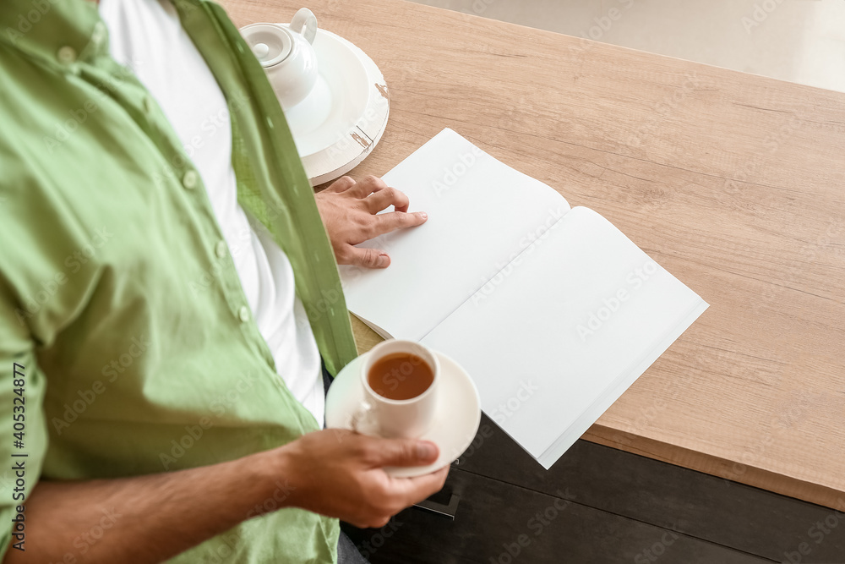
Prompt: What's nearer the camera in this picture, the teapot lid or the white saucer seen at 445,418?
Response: the white saucer

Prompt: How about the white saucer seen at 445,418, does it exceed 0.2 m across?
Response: nope

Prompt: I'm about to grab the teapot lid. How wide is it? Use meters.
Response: roughly 0.062 m

